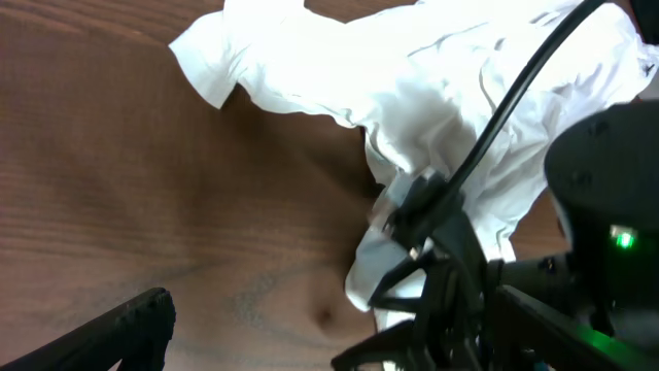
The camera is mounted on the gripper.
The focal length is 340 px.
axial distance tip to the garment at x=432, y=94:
29 cm
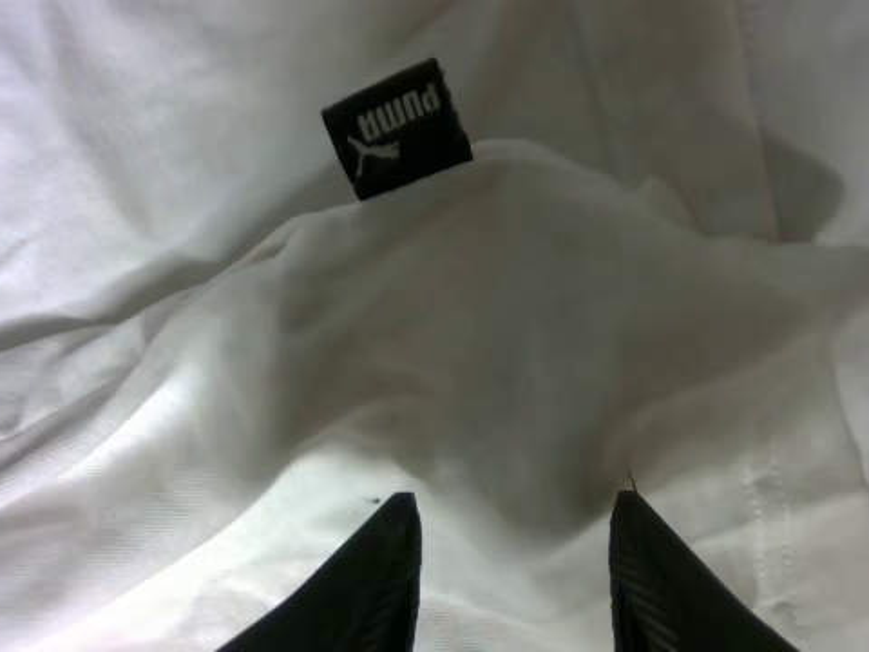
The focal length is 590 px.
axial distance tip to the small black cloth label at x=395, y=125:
3 cm
